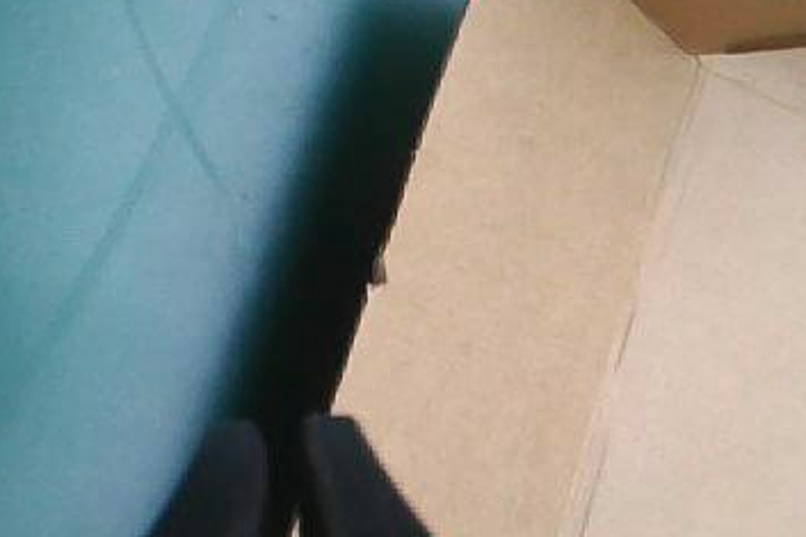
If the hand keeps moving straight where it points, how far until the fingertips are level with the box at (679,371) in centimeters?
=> 18.1 centimetres.
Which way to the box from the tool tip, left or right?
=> Right.
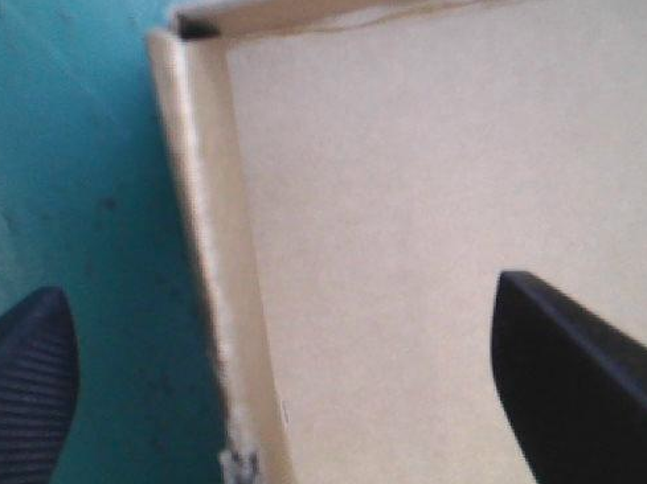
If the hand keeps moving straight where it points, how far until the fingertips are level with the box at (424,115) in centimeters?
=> 8.4 centimetres.
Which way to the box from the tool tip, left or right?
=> Right.
